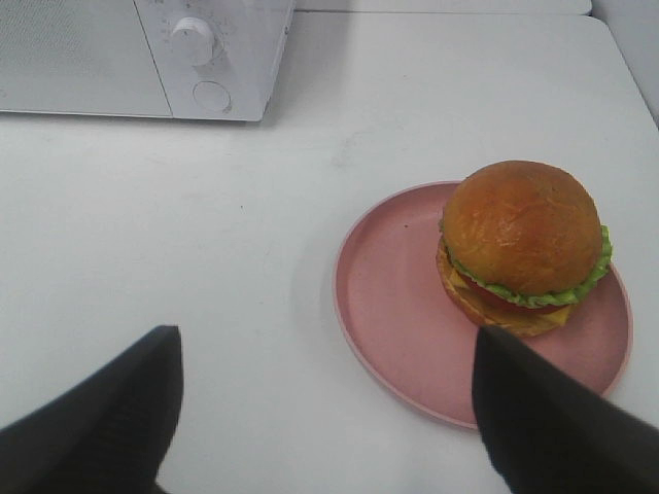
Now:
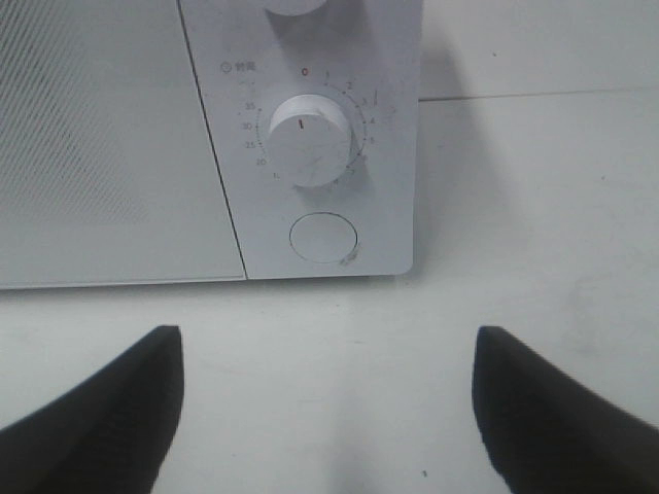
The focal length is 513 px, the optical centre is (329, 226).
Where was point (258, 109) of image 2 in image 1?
[168, 22]
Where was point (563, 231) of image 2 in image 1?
[364, 105]
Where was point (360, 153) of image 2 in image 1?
[223, 49]
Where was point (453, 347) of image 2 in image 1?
[276, 159]
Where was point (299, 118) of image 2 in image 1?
[184, 30]
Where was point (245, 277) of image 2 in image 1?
[172, 116]
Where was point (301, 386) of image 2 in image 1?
[195, 171]
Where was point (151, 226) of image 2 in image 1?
[118, 82]
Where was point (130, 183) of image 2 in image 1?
[105, 57]
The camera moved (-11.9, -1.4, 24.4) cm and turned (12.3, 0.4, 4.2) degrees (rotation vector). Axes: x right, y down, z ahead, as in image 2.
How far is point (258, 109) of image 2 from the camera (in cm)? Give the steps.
In image 1: (168, 22)
Lens distortion: small
With the camera's turn undone = (168, 22) rotated by (-12.3, -0.4, -4.2) degrees = (163, 152)
Parallax in x = 163 − 258 = -95 px
Pixels from centre = 163 − 329 = -166 px
Depth = (focal length × move right − pixels from centre × move ahead) / parallax = (513 × (-11.9) − (-166) × 24.4) / (-95) = (-6104.7 − (-4050.4)) / (-95) = -2054.3 / (-95) = 21.6 cm
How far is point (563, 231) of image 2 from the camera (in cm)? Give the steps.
In image 1: (364, 105)
Lens distortion: small
With the camera's turn undone = (364, 105) rotated by (-12.3, -0.4, -4.2) degrees = (355, 215)
Parallax in x = 355 − 563 = -208 px
Pixels from centre = 355 − 329 = 26 px
Depth = (focal length × move right − pixels from centre × move ahead) / parallax = (513 × (-11.9) − 26 × 24.4) / (-208) = (-6104.7 − 634.4) / (-208) = -6739.1 / (-208) = 32.4 cm
